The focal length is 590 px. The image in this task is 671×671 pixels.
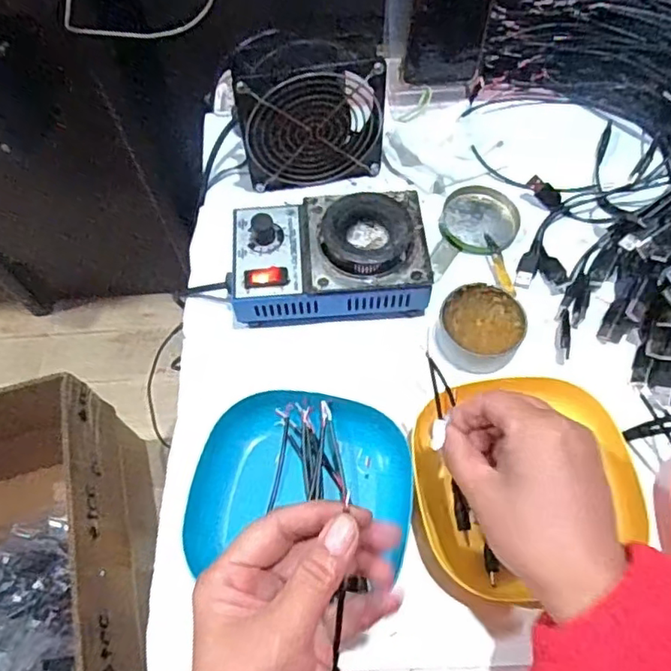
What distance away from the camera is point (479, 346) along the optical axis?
44.5cm

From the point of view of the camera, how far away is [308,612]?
255 millimetres

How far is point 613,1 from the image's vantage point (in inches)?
21.62

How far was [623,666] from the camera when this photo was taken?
25.5cm

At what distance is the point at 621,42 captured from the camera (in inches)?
21.81

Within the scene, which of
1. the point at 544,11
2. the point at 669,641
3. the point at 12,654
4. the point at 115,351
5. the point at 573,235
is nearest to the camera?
the point at 669,641

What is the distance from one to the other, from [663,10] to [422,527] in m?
0.505

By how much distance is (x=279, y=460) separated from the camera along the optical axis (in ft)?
1.345

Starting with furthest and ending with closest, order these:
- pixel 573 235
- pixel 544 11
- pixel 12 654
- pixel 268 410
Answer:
1. pixel 12 654
2. pixel 544 11
3. pixel 573 235
4. pixel 268 410

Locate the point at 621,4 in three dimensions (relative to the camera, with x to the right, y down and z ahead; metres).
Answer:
(0.264, -0.306, 0.547)

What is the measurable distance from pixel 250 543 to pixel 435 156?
390 mm

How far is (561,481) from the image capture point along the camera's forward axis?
0.287 metres

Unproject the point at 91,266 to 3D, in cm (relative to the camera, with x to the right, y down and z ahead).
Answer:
(-42.8, -12.1, 103.8)

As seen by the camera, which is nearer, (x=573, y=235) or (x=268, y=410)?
(x=268, y=410)

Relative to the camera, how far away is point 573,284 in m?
0.474

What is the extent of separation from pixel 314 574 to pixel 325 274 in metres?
0.235

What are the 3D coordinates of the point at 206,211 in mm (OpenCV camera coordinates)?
(-117, -112, 532)

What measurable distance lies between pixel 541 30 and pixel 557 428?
449 millimetres

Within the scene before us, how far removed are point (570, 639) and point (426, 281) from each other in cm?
24.9

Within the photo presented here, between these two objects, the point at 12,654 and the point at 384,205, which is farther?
the point at 12,654

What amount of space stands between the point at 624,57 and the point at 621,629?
20.13 inches

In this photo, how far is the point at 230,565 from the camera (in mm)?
274

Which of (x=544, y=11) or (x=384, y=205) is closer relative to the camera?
(x=384, y=205)
